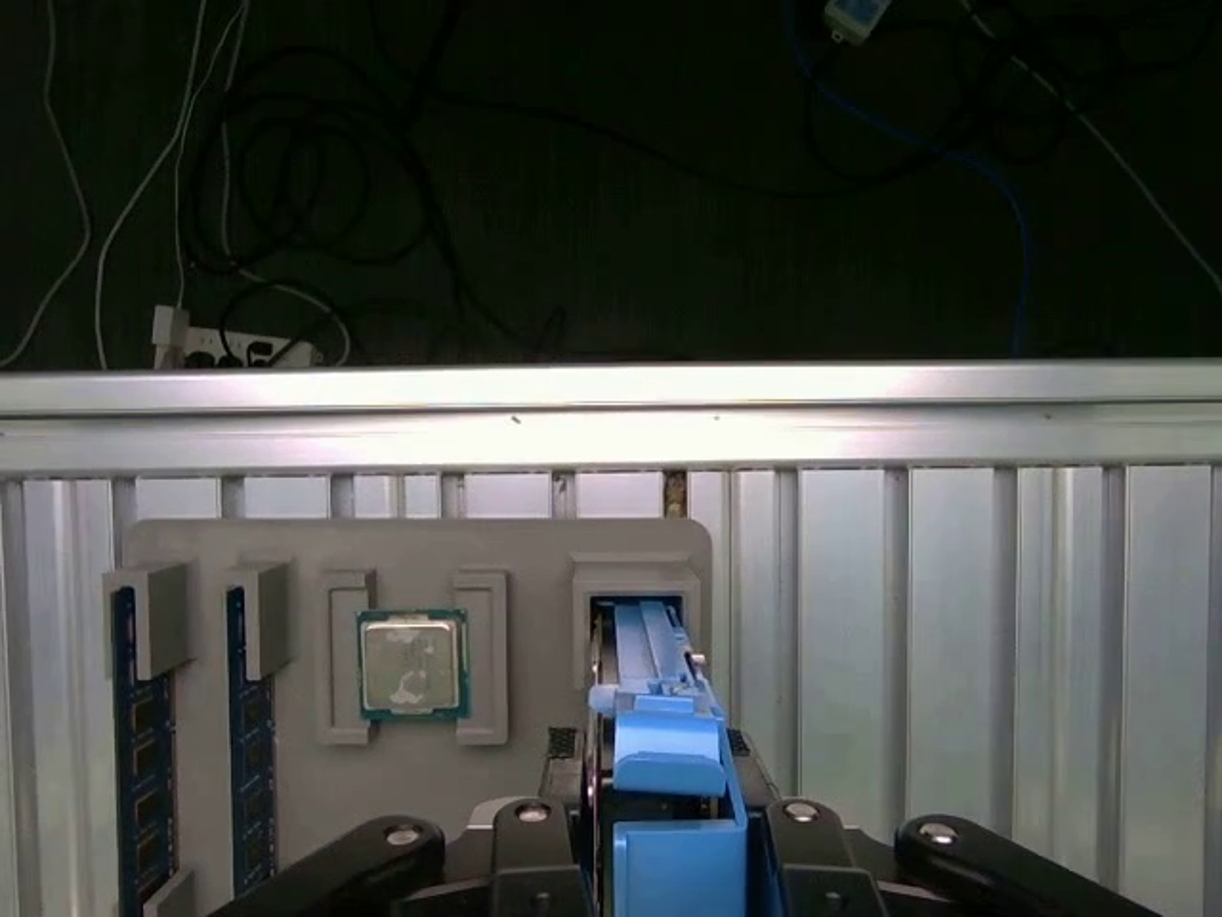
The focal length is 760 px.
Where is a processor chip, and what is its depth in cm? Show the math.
Location: (415, 665)
Edge pixels: (357, 666), (466, 663)
Apparent size = sqrt((466 - 357)^2 + (666 - 663)^2) = 109 px
True size: about 3.6 cm
Distance from the camera = focal length * true size / apparent size = 760 * 3.6 / 109 = 25.1 cm
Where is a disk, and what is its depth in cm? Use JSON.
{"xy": [648, 660], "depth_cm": 17.4}
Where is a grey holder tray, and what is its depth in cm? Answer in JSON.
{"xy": [518, 554], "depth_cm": 26.3}
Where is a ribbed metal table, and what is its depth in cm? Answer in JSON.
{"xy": [955, 633], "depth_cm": 27.4}
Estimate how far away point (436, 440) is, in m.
0.271
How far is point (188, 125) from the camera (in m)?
1.097
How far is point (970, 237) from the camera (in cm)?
109.1
